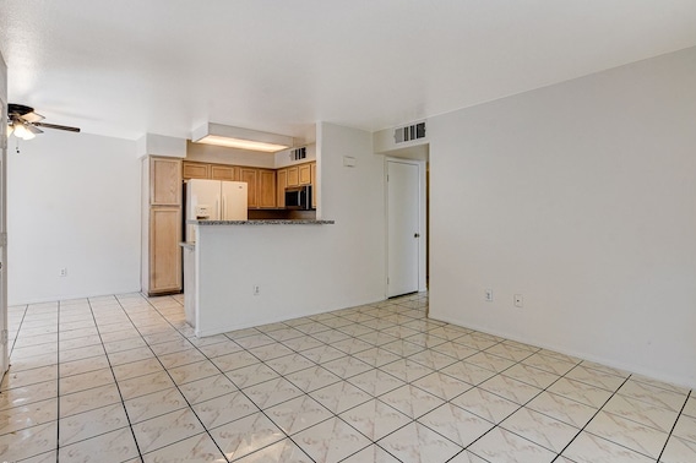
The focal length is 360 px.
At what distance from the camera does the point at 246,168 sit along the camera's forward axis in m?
6.18

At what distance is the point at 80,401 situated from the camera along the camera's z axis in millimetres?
2288

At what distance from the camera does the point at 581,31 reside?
2255mm

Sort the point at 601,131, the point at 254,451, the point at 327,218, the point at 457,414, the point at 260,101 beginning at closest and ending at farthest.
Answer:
the point at 254,451 < the point at 457,414 < the point at 601,131 < the point at 260,101 < the point at 327,218

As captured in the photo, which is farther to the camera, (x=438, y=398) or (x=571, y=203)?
(x=571, y=203)

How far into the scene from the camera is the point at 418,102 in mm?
3633

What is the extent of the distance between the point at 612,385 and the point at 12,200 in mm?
6618

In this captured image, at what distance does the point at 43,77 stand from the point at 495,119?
13.2 ft

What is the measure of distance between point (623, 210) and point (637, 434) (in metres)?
1.57

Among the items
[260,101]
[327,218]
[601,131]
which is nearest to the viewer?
[601,131]

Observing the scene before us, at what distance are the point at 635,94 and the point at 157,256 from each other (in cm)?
565

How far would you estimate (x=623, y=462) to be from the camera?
1773 millimetres

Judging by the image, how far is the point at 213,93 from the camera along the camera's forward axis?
11.1 ft

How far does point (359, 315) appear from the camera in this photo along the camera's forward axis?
14.2 feet

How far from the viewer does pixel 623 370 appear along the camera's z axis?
281 cm

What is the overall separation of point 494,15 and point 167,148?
15.1 ft

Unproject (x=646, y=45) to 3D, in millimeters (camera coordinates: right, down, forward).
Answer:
(2000, -1249, 2447)

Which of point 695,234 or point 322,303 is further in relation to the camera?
point 322,303

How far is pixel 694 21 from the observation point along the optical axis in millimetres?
2153

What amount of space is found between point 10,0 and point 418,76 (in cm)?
263

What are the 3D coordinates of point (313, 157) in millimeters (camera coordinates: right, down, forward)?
(-562, -1183, 5724)

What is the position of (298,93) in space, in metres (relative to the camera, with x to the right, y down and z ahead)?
(-0.47, -1.31, 3.39)

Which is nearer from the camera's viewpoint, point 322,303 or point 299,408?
point 299,408
